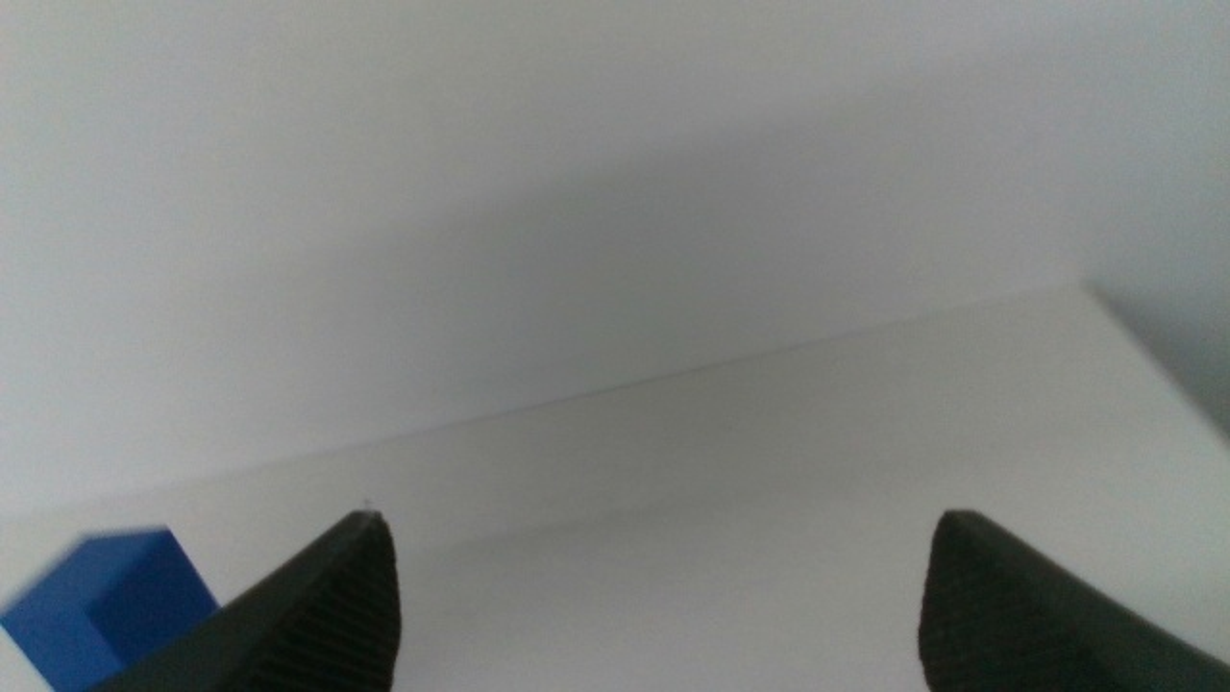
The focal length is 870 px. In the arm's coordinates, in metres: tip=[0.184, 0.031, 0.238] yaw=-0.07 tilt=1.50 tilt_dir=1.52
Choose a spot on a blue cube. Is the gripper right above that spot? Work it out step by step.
Blue cube: at (106, 606)
Spot straight below the gripper: below the image
Error right in the image ≈ -0.240 m
Error up in the image ≈ 0.174 m
Image right, in the arm's axes = (cos(yaw), sin(yaw)) = (cos(-0.07), sin(-0.07)) = (0.998, -0.070)
Image up, in the arm's axes = (-sin(yaw), cos(yaw)) = (0.070, 0.998)
Move = error right · image right + error up · image up = -0.240 · (0.998, -0.070) + 0.174 · (0.070, 0.998) = (-0.227, 0.190) m
Goal = tip + move = (0.184, 0.031) + (-0.227, 0.190) = (-0.043, 0.221) m
Length of the move = √((-0.227)² + 0.190²) = 0.296 m
Lined up (within 0.02 m)? 0.296 ≥ 0.02, so no
